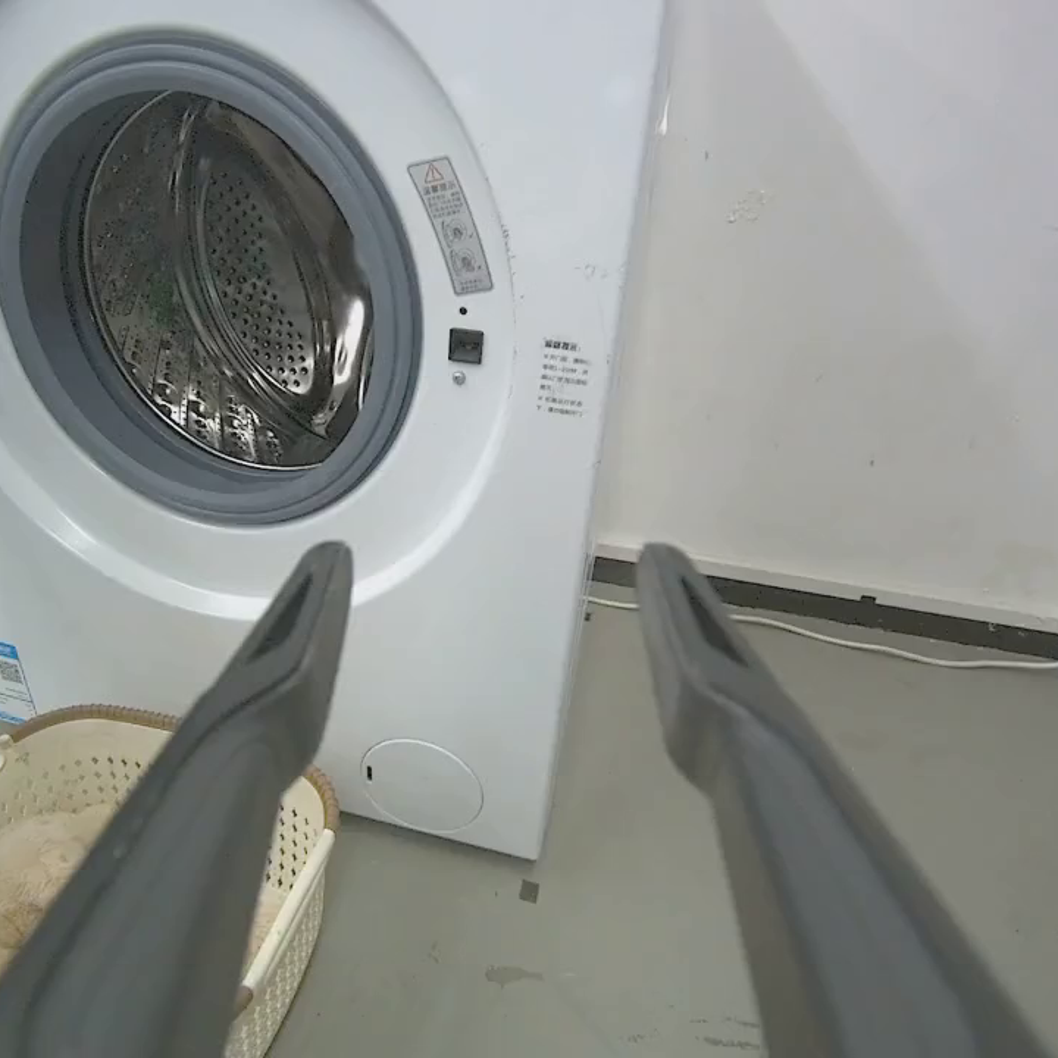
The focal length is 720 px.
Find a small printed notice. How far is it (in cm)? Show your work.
Position in the image: (566, 365)
Endpoints: (561, 414), (568, 341)
Size in pixels = √((568 − 561)² + (414 − 341)²) = 73 px
Real size ≈ 4.4 cm
Depth = focal length × real size ÷ size in pixels = 720 × 4.4 ÷ 73 = 43.4 cm
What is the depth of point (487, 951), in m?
0.604
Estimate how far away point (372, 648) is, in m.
0.577
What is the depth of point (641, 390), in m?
0.973
